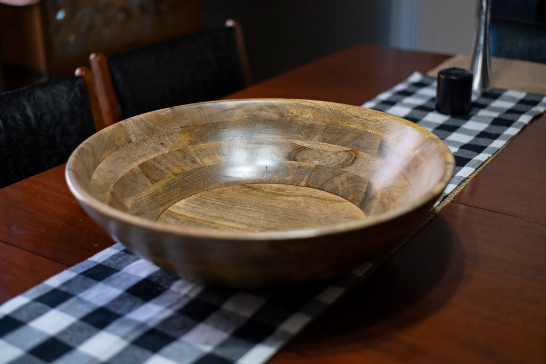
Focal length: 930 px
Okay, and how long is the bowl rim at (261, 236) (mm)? 353 mm
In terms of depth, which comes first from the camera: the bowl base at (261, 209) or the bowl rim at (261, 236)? the bowl rim
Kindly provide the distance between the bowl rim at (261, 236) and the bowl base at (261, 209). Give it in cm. 23.8 cm
